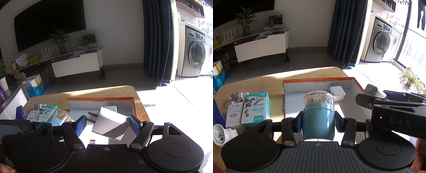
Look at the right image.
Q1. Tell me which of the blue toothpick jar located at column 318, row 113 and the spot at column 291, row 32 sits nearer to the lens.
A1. The blue toothpick jar located at column 318, row 113.

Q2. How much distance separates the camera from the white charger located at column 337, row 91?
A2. 24.7 cm.

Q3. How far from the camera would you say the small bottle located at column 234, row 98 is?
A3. Somewhere near 19.4 cm.

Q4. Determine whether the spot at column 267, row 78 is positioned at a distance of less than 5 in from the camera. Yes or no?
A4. no

